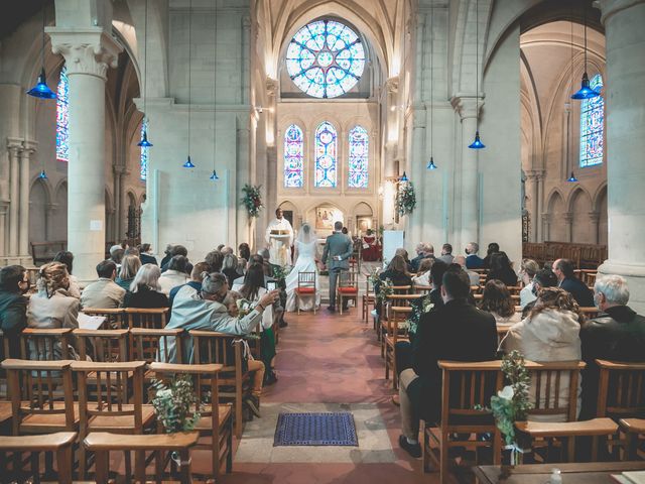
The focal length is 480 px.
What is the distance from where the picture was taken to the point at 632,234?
244 inches

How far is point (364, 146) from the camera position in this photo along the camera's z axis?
101 ft

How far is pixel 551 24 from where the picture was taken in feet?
54.4

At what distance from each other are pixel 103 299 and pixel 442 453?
3.53 m

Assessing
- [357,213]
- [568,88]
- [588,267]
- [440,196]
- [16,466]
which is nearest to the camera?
[16,466]

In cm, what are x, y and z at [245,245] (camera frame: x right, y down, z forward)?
(-131, 6, 821)

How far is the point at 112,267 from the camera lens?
198 inches

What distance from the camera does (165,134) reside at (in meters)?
12.8

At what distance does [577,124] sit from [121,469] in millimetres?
22187

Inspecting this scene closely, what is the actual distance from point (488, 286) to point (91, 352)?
341cm

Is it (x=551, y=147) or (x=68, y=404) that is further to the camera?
(x=551, y=147)

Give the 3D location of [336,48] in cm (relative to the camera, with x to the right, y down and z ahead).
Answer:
(86, -1216, 3036)

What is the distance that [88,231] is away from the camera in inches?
302

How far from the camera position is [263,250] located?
8602 mm

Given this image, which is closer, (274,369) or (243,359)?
(243,359)

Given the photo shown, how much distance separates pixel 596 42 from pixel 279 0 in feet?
40.0

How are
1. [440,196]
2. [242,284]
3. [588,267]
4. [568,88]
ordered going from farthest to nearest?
[568,88] > [588,267] > [440,196] > [242,284]

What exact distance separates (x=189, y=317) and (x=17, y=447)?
71.2 inches

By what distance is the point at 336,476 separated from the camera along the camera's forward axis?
3166mm

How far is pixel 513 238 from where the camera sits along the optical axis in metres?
12.0

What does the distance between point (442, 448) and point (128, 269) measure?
395cm

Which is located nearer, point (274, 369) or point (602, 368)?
point (602, 368)

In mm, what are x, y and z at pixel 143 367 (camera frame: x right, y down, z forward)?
(-999, 700, 2689)
